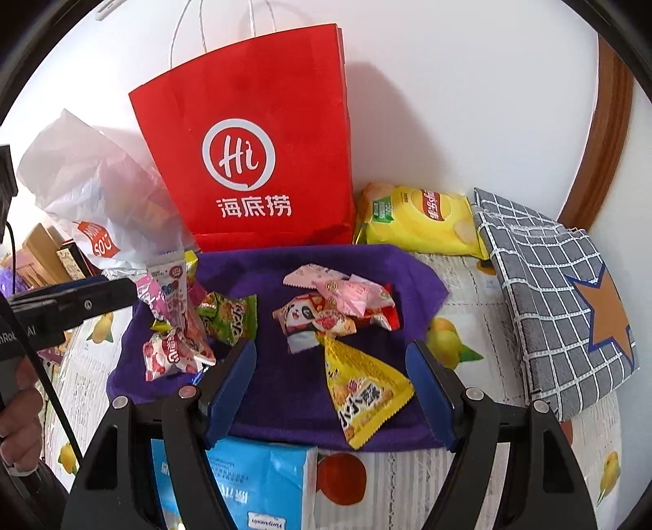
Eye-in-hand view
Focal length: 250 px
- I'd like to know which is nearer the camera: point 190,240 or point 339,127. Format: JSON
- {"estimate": "point 339,127"}
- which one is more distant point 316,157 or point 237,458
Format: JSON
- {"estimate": "point 316,157"}
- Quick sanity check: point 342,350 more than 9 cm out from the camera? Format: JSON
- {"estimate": true}
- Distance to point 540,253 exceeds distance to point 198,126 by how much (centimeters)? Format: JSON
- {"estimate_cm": 8.8}
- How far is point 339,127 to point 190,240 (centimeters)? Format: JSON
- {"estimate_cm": 28.7}
